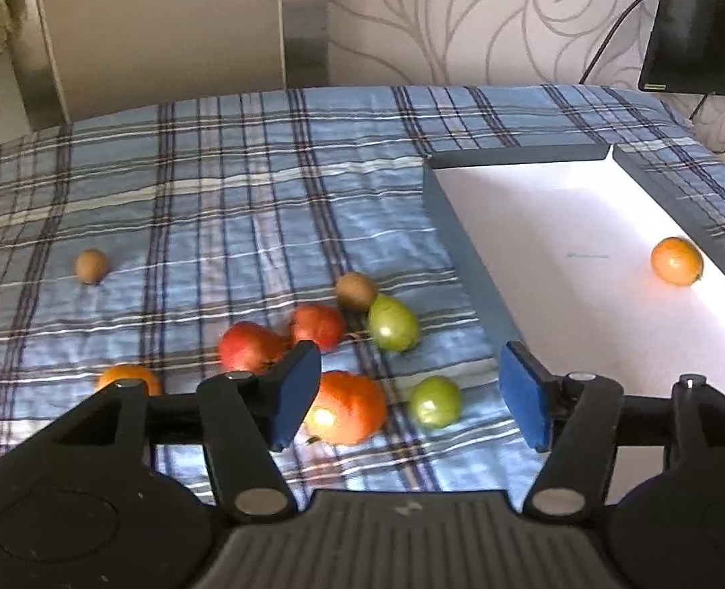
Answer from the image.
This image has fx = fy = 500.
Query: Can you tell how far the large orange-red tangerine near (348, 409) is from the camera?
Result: Roughly 227 mm.
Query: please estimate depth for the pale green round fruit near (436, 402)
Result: About 237 mm from the camera.
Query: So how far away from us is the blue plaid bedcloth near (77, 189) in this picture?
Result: I'd estimate 395 mm.
